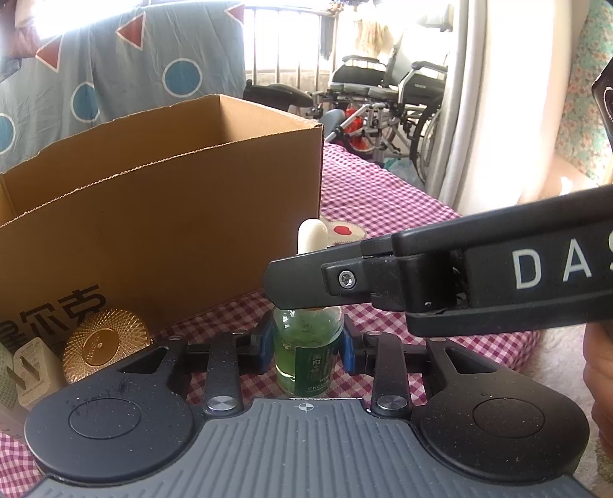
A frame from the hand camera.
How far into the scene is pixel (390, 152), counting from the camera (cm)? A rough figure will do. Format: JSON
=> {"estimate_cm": 125}
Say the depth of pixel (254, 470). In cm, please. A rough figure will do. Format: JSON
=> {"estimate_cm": 4}
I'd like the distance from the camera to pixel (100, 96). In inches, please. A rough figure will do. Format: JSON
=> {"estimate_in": 38}
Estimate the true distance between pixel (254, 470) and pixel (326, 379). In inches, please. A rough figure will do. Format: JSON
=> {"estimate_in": 3}
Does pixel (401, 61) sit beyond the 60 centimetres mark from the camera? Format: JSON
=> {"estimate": true}
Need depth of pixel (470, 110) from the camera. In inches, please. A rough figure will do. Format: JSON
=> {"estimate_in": 33}
